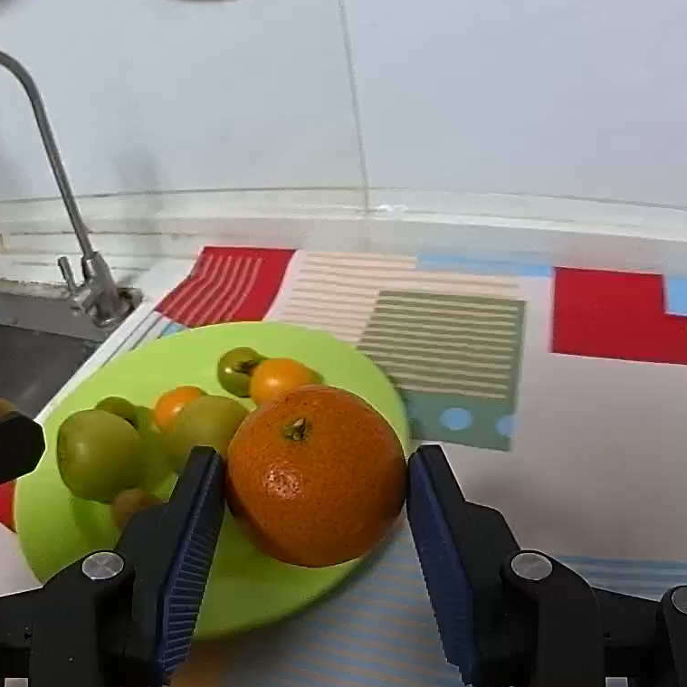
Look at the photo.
Question: With the camera as the reference point, is the large orange at x=314, y=464 farther or closer than the lime green plate at x=249, y=591?
Answer: Closer

Question: The lime green plate at x=249, y=591 stays where it is. Does the large orange at x=314, y=464 need to move up or down in the image to get there?
Answer: Down

Question: Considering only width, is the large orange at x=314, y=464 too wide to pass between fingers opened to 7 cm?
Answer: No

